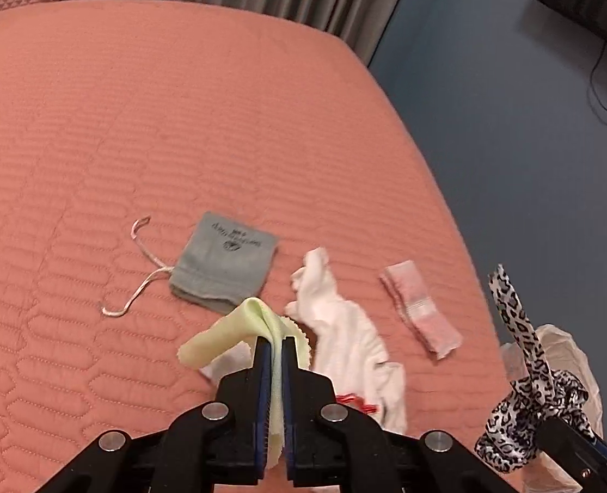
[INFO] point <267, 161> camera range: 0.403 m
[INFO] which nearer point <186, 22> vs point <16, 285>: Point <16, 285>
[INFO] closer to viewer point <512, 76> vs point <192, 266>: Point <192, 266>
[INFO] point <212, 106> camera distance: 0.448 m
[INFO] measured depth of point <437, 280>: 0.375 m
